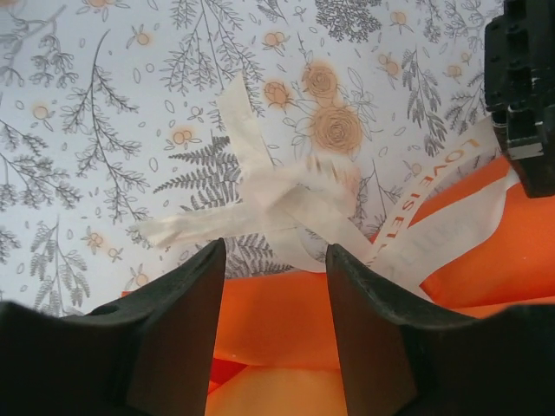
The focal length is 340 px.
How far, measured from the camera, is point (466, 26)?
313 millimetres

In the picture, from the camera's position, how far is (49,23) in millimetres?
240

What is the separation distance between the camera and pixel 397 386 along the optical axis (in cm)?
6.5

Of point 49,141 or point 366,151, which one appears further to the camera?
point 366,151

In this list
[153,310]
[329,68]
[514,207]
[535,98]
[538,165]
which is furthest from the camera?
[329,68]

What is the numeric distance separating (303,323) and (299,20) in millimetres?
236

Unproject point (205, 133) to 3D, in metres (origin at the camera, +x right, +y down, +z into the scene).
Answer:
(-0.055, -0.056, 0.257)

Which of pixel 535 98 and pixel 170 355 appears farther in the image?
pixel 535 98

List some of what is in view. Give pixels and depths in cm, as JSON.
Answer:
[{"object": "ribbon", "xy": [286, 195], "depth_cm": 26.5}, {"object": "paper", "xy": [277, 321], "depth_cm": 20.1}]

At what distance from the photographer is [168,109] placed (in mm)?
253

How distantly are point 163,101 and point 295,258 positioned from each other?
154 millimetres

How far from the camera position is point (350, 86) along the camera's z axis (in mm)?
285

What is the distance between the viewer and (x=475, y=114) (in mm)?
308

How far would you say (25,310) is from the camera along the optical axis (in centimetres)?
3.8

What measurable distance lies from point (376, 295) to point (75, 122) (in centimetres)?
24.1

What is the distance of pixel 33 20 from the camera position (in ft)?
0.782

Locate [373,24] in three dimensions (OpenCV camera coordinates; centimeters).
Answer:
(8.2, -15.8, 29.3)

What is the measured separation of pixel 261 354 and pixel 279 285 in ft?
0.141
